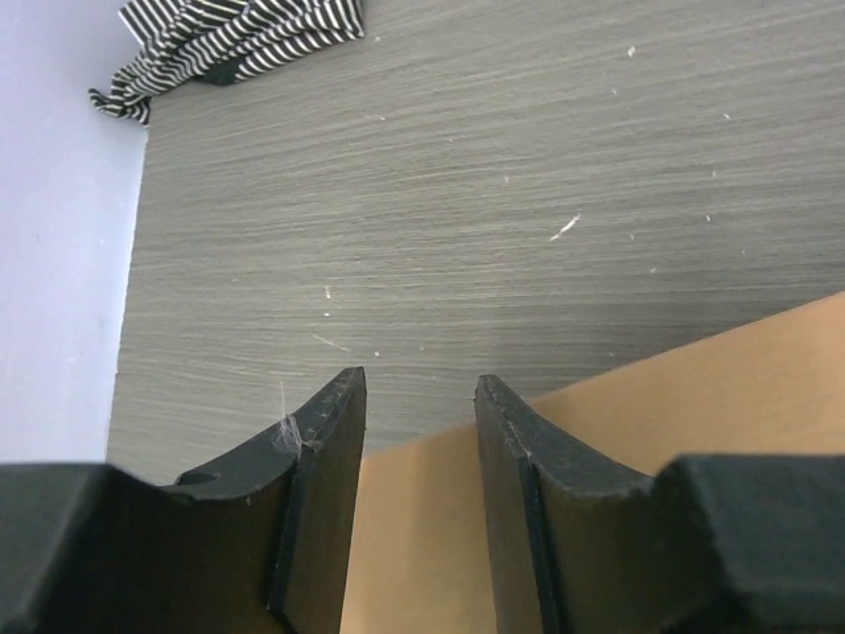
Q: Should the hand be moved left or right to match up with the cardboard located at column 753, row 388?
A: Right.
